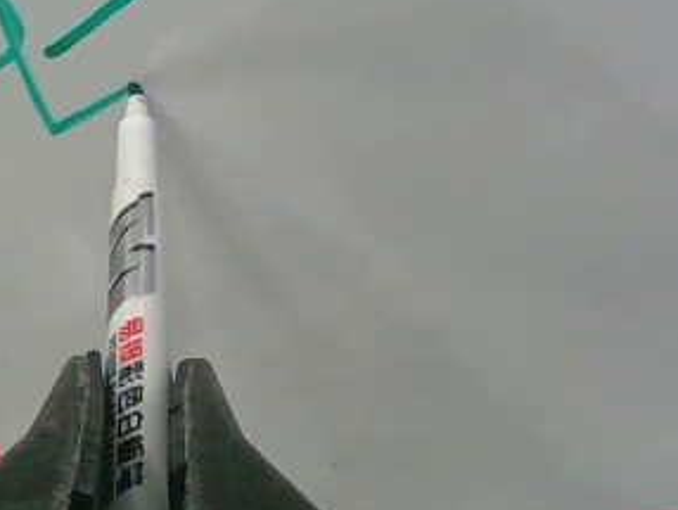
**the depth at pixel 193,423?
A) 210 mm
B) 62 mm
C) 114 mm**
C

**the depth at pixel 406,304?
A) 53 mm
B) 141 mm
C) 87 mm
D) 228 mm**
D

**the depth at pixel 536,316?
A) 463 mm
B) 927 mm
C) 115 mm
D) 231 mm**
D

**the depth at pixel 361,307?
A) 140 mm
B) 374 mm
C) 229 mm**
C

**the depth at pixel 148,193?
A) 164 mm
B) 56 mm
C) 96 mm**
A

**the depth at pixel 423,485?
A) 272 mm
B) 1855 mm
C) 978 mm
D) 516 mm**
A

